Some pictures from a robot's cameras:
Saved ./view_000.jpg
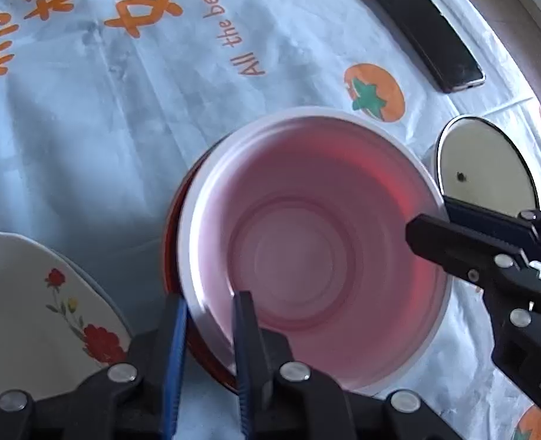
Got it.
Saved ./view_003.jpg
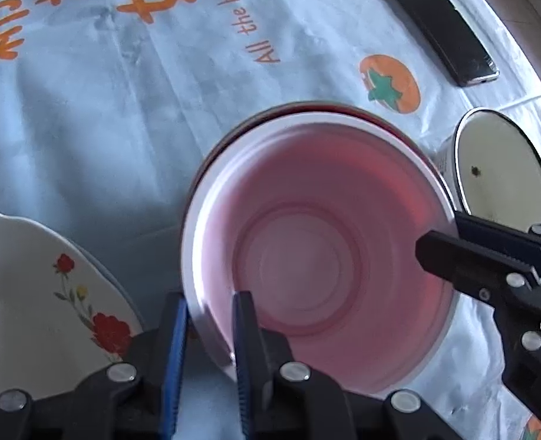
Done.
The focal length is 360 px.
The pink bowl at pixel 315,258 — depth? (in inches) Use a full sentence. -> Along the camera's viewing axis, the pink bowl at pixel 315,258 is 7.1 inches out.
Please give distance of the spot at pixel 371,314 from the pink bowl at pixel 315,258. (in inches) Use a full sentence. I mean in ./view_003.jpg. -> The pink bowl at pixel 315,258 lies at a distance from the spot at pixel 371,314 of about 1.6 inches.
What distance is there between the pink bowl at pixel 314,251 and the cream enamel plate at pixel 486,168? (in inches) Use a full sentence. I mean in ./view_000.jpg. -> A string stretched from the pink bowl at pixel 314,251 to the cream enamel plate at pixel 486,168 would measure 6.5 inches.
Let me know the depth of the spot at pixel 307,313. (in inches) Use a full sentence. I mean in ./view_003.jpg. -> From where the picture was taken, the spot at pixel 307,313 is about 6.9 inches away.
